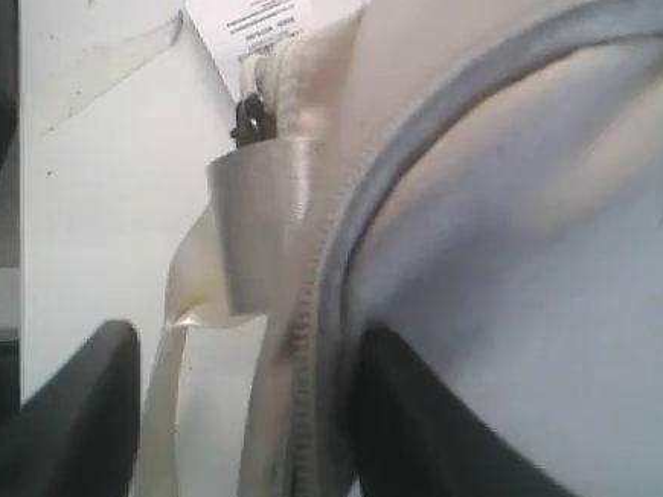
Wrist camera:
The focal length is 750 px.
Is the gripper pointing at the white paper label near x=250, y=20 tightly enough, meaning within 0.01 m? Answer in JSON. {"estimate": false}
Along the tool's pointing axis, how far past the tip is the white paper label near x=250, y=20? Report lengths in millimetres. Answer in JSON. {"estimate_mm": 215}
